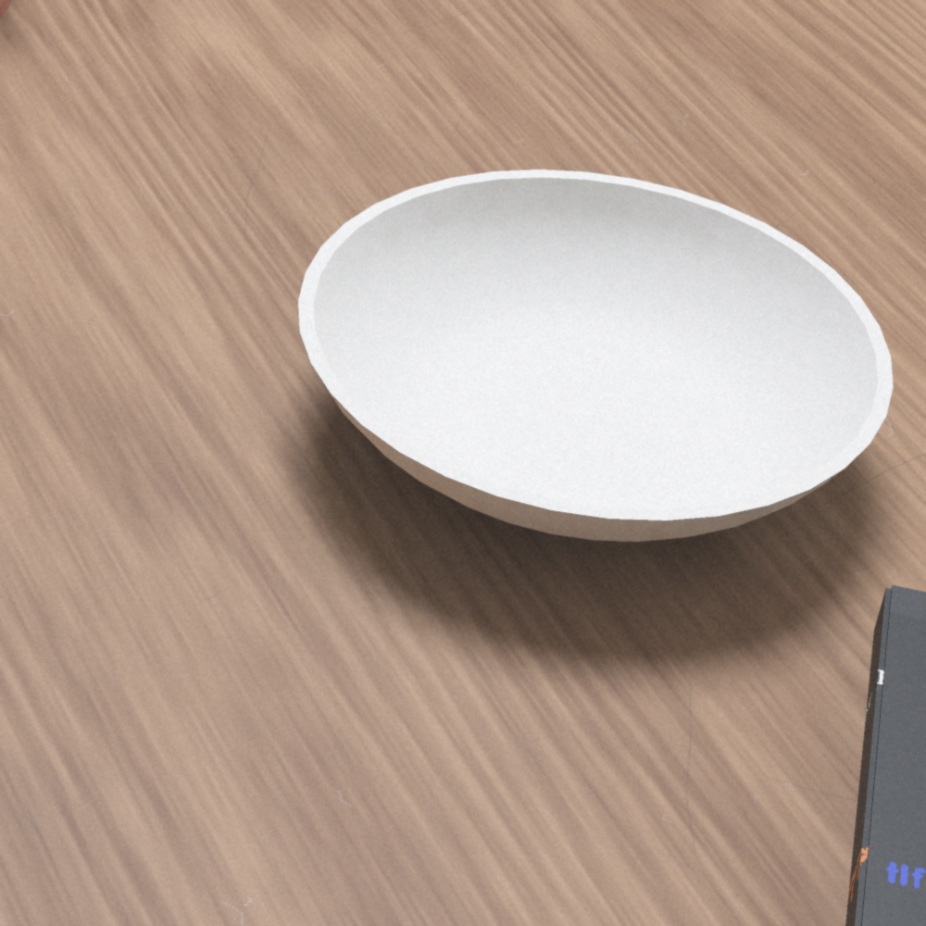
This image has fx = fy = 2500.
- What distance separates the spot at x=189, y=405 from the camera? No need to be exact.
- approx. 51 centimeters
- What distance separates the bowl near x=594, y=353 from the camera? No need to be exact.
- approx. 54 centimeters
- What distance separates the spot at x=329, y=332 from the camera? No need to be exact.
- approx. 50 centimeters
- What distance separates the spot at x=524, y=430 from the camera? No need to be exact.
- approx. 51 centimeters
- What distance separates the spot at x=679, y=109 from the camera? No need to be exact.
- approx. 63 centimeters
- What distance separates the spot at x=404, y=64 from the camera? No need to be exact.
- approx. 63 centimeters
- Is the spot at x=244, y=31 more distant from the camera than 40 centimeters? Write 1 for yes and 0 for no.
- 1
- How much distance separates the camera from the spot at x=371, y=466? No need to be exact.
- approx. 50 centimeters
